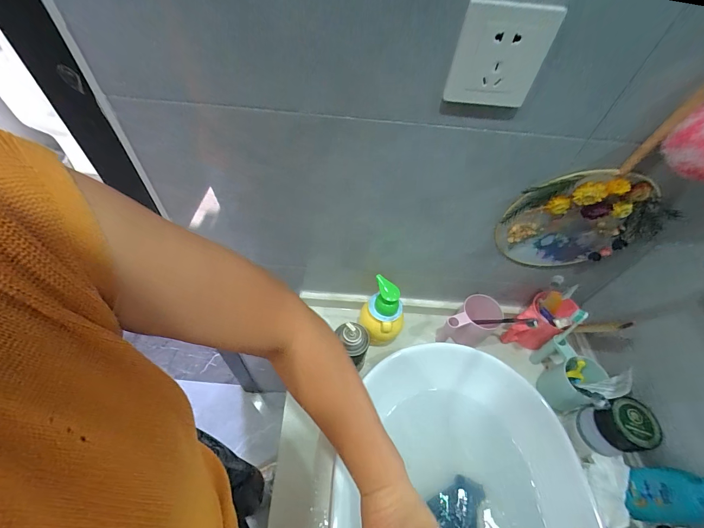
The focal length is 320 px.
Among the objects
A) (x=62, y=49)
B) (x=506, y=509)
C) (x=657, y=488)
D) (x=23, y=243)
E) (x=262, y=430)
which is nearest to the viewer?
(x=23, y=243)

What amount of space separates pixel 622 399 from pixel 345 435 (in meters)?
0.494

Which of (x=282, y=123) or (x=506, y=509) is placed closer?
(x=282, y=123)

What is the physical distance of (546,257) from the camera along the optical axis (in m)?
0.553

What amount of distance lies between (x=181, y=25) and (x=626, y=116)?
0.483 metres

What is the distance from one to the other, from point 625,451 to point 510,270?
0.334 metres

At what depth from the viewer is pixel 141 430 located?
20.8 centimetres

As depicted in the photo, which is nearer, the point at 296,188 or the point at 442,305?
the point at 296,188

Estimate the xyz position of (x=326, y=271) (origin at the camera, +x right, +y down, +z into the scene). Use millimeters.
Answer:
(-52, 16, 654)

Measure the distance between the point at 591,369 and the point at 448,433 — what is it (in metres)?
0.287

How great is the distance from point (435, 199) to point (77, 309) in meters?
0.471

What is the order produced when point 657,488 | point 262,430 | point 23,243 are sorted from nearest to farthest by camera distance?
point 23,243 → point 657,488 → point 262,430

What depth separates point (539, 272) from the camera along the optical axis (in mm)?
598

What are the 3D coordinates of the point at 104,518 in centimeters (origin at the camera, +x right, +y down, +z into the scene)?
(-14.0, 14.5, 18.1)

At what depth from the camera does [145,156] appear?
42.7 centimetres

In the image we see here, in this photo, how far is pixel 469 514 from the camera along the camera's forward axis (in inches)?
21.48

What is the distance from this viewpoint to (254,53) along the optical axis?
298 millimetres

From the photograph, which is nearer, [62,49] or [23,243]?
[23,243]

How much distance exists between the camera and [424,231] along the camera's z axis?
57.9 cm

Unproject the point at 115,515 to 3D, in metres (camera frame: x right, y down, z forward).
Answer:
(-0.140, 0.148, 0.187)

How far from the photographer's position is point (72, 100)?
0.356 metres

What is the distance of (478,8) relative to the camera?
0.290 meters
